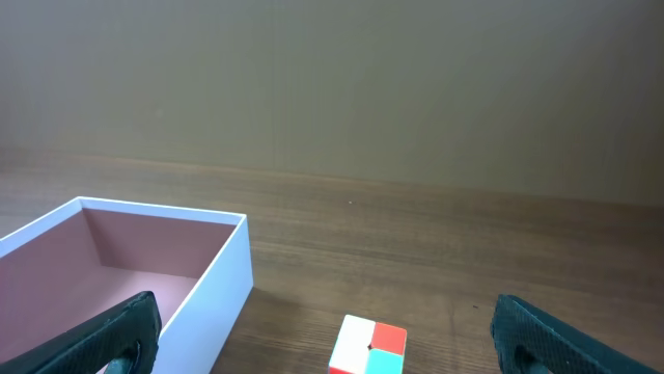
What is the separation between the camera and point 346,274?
393 millimetres

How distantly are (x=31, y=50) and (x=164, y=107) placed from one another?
0.888 ft

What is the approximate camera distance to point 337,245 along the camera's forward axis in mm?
444

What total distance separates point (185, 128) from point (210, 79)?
115 mm

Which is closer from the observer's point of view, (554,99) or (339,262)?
(339,262)

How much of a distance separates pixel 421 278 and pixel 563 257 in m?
0.205

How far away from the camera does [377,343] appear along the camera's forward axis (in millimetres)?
250

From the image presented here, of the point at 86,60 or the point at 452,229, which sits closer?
the point at 452,229

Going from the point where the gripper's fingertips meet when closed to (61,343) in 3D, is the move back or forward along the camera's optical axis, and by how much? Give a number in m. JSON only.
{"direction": "back", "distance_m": 0.030}

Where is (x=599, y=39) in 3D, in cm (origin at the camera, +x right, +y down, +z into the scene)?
(38.6, -20.8, 47.6)

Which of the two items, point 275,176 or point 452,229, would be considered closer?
point 452,229

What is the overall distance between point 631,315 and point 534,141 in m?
0.292

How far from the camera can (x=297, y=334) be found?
0.315 metres

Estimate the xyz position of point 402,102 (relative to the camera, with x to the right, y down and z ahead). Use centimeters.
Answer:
(12.2, -13.9, 56.0)

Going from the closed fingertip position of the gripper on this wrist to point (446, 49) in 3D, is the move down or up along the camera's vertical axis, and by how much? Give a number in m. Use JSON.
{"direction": "up", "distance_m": 0.244}

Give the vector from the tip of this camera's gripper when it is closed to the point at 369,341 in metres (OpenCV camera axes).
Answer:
(0.031, 0.081, 0.157)

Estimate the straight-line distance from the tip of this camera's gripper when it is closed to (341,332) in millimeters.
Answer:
181

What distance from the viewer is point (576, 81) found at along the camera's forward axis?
0.503 meters

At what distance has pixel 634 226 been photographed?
509 millimetres

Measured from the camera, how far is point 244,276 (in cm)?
33.9

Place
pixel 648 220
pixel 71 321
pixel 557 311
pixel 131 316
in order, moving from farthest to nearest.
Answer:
pixel 648 220 → pixel 557 311 → pixel 71 321 → pixel 131 316

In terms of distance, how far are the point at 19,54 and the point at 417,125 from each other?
761 millimetres

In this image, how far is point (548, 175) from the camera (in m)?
0.573

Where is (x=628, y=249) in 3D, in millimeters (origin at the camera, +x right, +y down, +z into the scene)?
(409, 87, 455)

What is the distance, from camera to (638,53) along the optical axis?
1.560 feet

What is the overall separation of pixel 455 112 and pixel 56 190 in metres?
0.677

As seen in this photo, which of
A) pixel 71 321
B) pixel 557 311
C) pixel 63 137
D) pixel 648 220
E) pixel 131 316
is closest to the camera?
pixel 131 316
